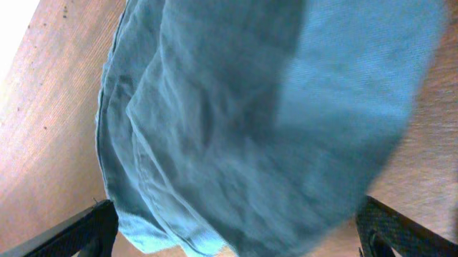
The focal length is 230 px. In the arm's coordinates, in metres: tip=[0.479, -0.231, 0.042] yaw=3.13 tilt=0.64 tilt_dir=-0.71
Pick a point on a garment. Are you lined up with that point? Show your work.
Garment: at (260, 89)
Spot straight below the gripper: (230, 209)
Gap right in the image ≈ 0.015 m
Gap up in the image ≈ 0.049 m
Image right, in the arm's axes = (cos(yaw), sin(yaw)) = (cos(3.13), sin(3.13)) = (-1.000, 0.012)
Image up, in the arm's axes = (-sin(yaw), cos(yaw)) = (-0.012, -1.000)
Move = gap right × image right + gap up × image up = 0.015 × (-1.000, 0.012) + 0.049 × (-0.012, -1.000) = (-0.016, -0.049) m
New position = tip + move = (0.479, -0.231) + (-0.016, -0.049) = (0.463, -0.280) m
Length of the move = √((-0.016)² + (-0.049)²) = 0.052 m
Lined up (within 0.02 m)? 0.052 ≥ 0.02, so no
